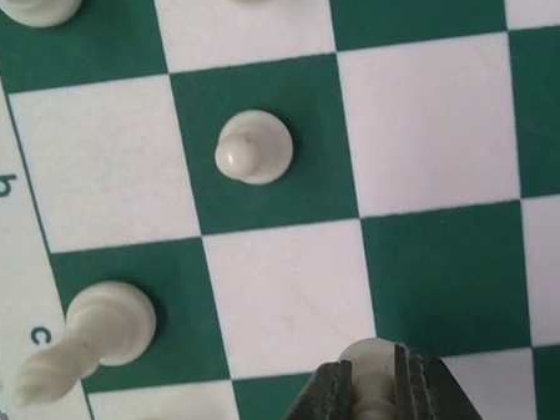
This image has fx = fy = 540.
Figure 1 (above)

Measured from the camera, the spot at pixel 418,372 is 3.3 in away.
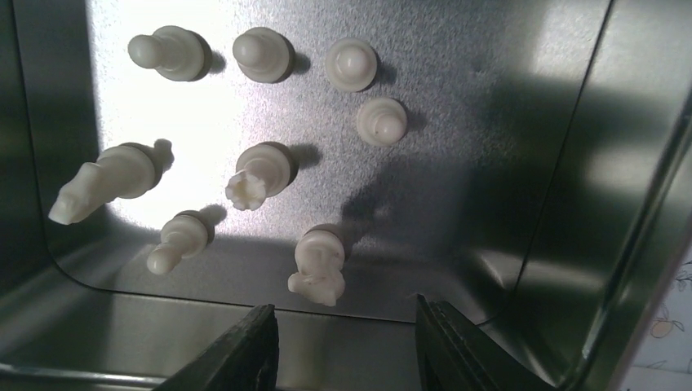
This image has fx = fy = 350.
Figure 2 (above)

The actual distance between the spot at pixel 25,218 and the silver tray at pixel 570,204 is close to 7.2 in.
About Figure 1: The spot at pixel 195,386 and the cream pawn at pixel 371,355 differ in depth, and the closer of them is the cream pawn at pixel 371,355.
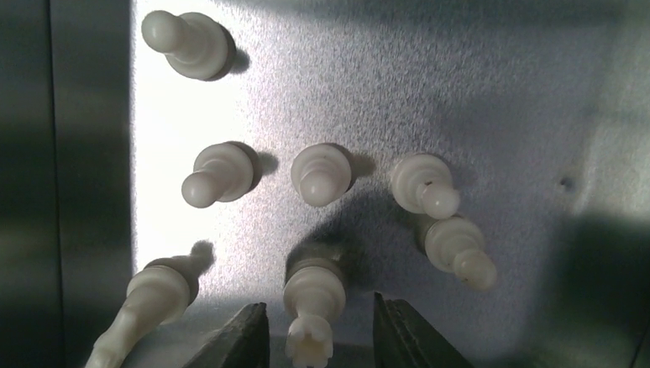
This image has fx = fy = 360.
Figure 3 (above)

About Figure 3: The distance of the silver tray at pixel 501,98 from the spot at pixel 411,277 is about 2.2 in.
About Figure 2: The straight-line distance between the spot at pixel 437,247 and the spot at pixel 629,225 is 2.3 in.
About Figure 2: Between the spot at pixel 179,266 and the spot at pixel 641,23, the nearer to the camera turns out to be the spot at pixel 641,23.
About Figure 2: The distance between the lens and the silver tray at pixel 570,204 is 4.5 in.
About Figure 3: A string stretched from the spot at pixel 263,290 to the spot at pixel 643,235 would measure 4.4 in.
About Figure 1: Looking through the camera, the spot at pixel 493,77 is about 4.3 in away.
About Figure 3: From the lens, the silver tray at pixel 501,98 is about 3.8 in away.
